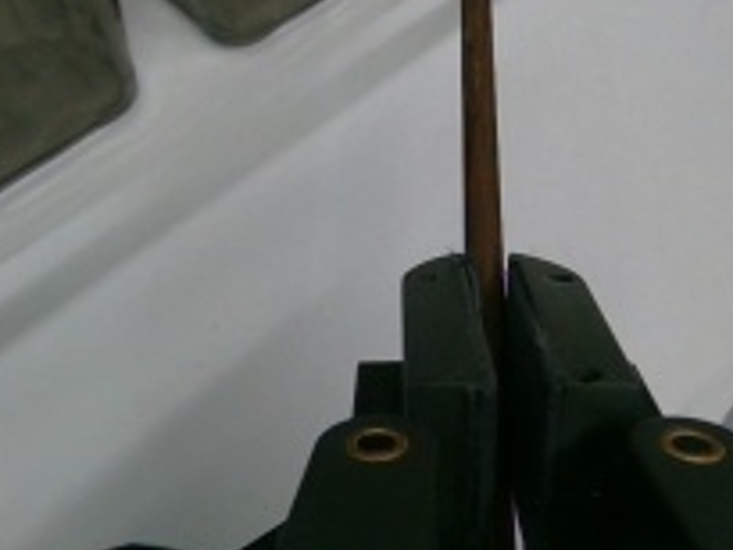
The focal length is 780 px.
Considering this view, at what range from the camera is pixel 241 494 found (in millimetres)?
155

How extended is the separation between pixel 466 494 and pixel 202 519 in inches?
3.51

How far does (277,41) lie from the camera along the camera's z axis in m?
0.21

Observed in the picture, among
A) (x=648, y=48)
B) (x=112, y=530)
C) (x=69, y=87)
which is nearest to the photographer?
(x=112, y=530)

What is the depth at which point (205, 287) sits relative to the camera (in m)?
0.17

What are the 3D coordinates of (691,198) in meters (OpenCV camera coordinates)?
(0.085, -0.020, 0.196)

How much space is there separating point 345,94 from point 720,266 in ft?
0.34

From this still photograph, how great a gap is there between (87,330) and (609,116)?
141 mm

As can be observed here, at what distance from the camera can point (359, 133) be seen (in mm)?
196

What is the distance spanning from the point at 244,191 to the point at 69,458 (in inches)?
2.75

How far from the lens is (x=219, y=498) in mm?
155

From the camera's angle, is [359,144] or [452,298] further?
[359,144]

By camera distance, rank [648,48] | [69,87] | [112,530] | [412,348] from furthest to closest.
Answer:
[648,48] → [69,87] → [112,530] → [412,348]

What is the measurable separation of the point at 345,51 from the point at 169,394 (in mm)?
101

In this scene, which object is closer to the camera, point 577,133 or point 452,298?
point 452,298

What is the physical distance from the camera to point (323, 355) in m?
0.17

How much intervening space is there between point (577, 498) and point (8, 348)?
0.424ft

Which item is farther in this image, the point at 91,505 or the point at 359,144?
the point at 359,144

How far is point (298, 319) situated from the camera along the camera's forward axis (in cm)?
17.2

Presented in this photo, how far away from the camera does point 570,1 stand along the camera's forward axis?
0.22 meters

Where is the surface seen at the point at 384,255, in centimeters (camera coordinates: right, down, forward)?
(0.4, -0.5, 18.1)

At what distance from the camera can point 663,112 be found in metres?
0.21

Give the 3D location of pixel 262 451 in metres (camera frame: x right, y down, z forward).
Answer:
(-0.021, 0.036, 0.159)
